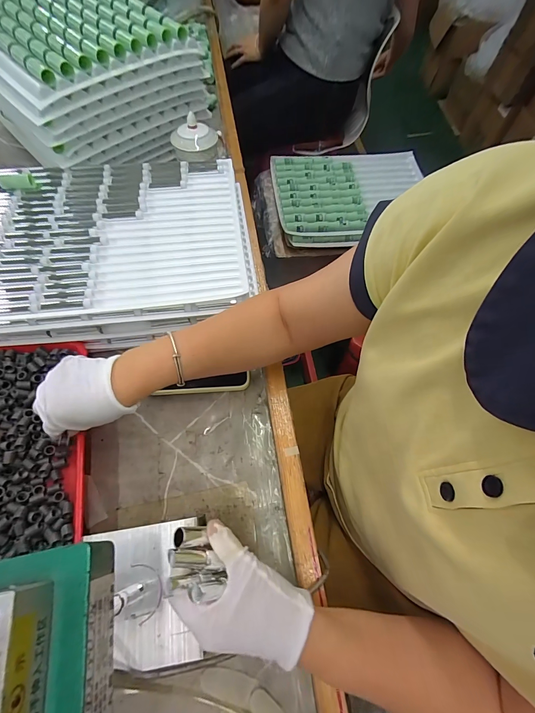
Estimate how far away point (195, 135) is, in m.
0.57
